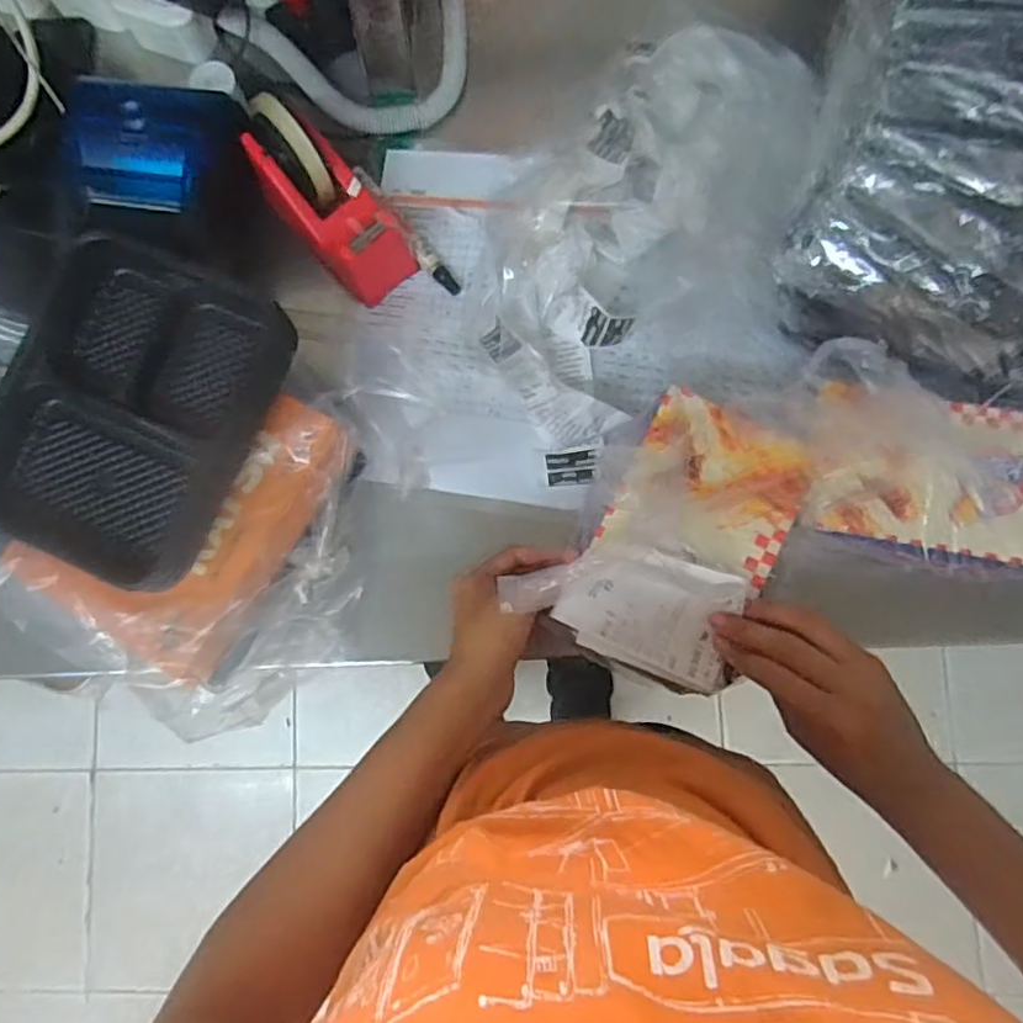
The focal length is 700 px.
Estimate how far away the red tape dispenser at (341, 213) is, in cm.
57.9
